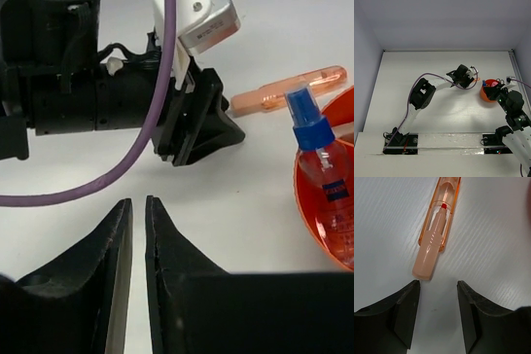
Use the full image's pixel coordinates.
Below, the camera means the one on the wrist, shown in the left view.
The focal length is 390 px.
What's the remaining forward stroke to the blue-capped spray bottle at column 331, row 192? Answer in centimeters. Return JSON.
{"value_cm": 5.8}

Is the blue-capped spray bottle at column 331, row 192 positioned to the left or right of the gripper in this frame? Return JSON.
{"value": "right"}

